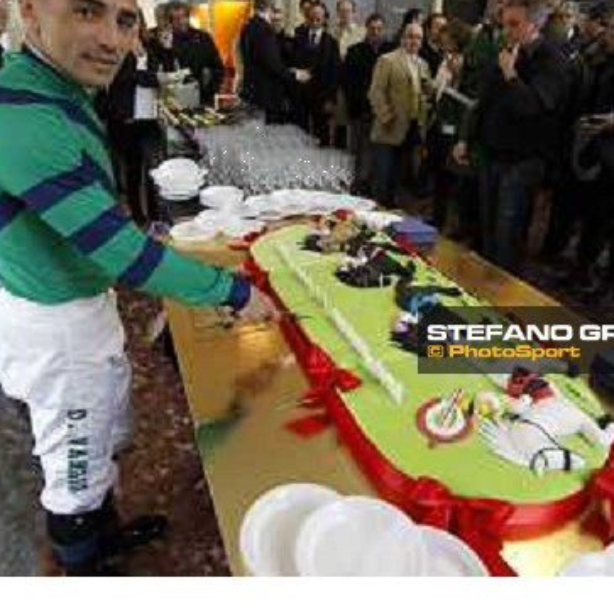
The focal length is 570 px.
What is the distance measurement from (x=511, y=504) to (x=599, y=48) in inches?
134

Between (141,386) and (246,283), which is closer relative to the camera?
(246,283)

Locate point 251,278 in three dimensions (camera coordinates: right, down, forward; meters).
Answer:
(-0.15, -0.08, 1.51)

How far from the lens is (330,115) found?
456 cm

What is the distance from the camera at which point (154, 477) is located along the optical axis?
5.76 feet

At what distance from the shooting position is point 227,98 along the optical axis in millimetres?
3576

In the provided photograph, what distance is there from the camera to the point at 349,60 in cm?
399

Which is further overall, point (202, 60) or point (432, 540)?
point (202, 60)

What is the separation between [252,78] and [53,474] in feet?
10.5

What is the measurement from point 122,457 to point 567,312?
53.7 inches

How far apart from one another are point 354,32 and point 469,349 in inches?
175

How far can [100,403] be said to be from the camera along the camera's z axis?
3.84ft

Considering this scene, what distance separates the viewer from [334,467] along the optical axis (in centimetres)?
95

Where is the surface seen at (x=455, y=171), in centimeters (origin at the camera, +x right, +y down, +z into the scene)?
(84, -76, 311)

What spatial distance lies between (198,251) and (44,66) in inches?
32.7

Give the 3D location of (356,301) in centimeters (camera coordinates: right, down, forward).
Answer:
(11, -1, 133)

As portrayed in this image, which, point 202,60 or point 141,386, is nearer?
point 141,386

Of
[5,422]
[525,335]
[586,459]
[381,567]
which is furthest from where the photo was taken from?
[5,422]

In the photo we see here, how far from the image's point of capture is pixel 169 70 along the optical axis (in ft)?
12.5

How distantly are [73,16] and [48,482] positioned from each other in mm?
915

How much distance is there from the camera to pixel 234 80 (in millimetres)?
5852

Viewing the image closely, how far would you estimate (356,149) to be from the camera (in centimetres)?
431

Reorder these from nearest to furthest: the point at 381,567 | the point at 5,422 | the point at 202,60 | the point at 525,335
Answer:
the point at 381,567 < the point at 525,335 < the point at 5,422 < the point at 202,60
